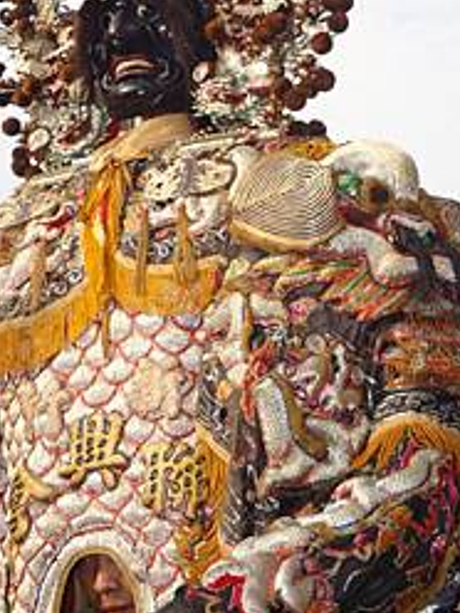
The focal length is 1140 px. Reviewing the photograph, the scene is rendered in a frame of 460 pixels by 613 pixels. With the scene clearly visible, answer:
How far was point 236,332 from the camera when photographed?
174 cm

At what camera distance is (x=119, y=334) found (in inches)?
71.8

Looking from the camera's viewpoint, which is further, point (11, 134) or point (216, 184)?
point (11, 134)

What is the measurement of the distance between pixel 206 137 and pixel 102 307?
0.38 m

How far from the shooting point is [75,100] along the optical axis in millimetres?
2270

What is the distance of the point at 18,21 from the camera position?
7.70ft

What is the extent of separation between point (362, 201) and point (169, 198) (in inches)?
13.4

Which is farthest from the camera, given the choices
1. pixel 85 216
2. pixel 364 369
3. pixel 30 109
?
pixel 30 109

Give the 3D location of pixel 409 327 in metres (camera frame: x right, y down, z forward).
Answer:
(0.26, 0.03, 1.64)

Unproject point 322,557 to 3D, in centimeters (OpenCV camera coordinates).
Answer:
(11, 30, 137)

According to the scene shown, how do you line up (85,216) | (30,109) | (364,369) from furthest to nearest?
(30,109) > (85,216) > (364,369)

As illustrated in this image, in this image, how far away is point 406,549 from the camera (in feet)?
4.71

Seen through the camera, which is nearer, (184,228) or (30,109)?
(184,228)

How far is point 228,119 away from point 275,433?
0.77m

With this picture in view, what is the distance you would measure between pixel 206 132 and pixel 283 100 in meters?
0.16

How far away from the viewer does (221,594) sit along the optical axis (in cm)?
131

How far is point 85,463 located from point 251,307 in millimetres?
341

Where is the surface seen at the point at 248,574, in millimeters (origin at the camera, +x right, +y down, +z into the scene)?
(22, 307, 1325)

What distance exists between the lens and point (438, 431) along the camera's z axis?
5.06 ft

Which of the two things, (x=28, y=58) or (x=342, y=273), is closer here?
(x=342, y=273)

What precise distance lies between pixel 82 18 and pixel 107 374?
2.56 feet

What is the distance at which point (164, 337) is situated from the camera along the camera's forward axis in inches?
70.6

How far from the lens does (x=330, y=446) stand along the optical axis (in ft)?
5.26
